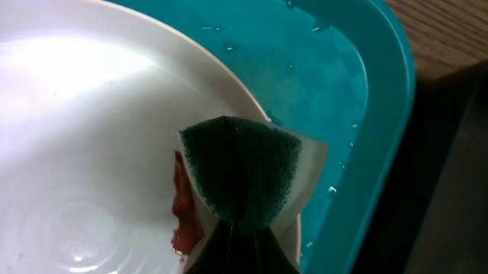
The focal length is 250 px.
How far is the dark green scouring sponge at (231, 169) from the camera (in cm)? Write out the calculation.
True size ≈ 3.7 cm
Opposite edges: (216, 215), (248, 120)
Size in pixels = sqrt((248 - 216)^2 + (215 - 120)^2) = 100 px
Depth = focal length * true size / size in pixels = 250 * 3.7 / 100 = 9.2 cm
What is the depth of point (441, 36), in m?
0.140
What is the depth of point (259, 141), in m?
0.094
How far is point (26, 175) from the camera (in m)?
0.103
